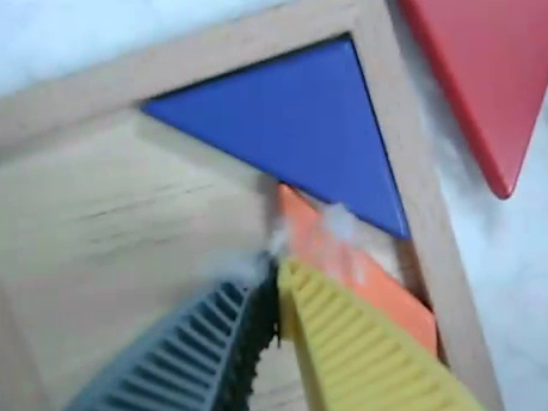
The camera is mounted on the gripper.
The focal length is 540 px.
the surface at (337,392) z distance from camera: 8.9 cm
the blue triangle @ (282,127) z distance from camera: 12.2 cm
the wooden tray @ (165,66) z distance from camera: 12.0 cm
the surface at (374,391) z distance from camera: 8.8 cm
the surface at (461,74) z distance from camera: 11.8 cm
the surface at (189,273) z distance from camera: 13.2 cm
